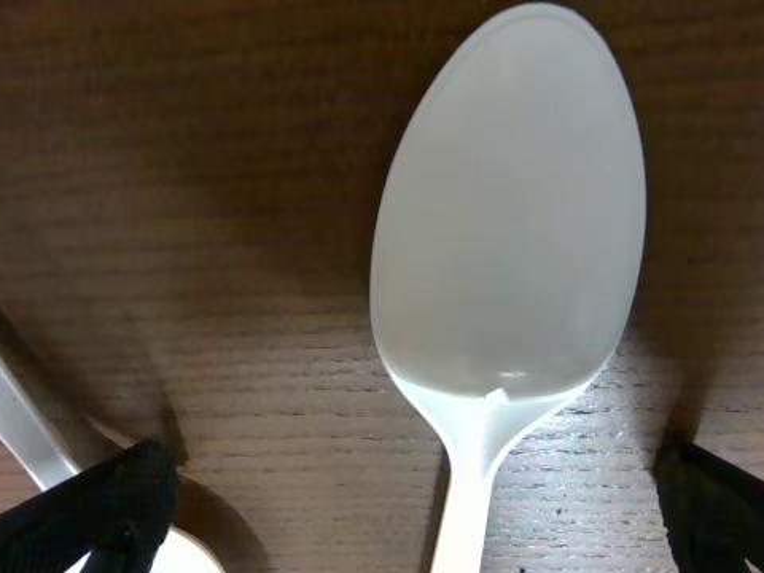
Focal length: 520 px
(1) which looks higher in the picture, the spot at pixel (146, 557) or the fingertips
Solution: In the picture, the fingertips appear higher than the spot at pixel (146, 557).
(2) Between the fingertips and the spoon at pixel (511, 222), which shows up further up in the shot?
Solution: In the shot, the spoon at pixel (511, 222) appears further up.
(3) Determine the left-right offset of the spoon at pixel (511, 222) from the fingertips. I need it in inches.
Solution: It's 0.6in to the right.
